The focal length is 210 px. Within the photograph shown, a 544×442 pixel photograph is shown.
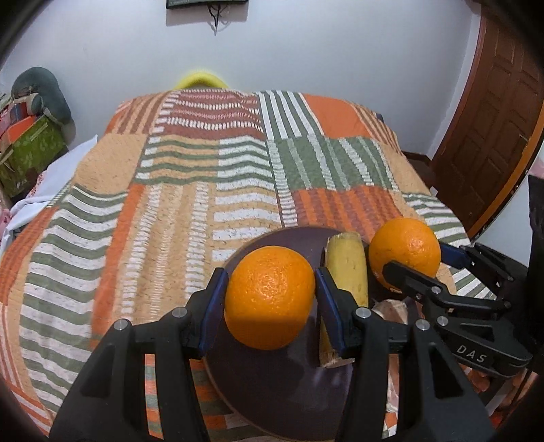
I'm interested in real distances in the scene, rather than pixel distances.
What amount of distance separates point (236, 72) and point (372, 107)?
94.8cm

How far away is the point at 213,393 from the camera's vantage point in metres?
0.10

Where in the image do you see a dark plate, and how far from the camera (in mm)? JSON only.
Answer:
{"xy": [272, 391], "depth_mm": 111}

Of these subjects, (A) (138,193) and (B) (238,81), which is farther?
(B) (238,81)

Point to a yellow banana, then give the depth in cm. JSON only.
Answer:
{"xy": [347, 269], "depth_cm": 15.2}

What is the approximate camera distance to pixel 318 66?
3.124ft

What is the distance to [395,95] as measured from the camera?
44.84 inches

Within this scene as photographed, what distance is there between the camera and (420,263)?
4.95 inches

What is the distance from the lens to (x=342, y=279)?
147 millimetres

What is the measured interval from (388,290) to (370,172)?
0.19 metres

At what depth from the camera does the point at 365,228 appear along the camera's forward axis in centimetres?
23.5

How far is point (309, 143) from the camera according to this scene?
0.33 m

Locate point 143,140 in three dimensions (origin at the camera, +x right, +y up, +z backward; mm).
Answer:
(-204, 124, -266)

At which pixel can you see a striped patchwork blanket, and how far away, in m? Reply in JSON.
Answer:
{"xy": [170, 211], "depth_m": 0.213}

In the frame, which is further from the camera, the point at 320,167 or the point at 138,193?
the point at 320,167

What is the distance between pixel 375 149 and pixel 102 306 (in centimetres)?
44.4

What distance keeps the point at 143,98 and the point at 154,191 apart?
29.2 centimetres

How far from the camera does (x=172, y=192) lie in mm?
232

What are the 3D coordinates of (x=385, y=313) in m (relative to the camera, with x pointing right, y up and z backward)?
(0.095, -0.080, -0.146)

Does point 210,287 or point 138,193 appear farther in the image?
point 138,193
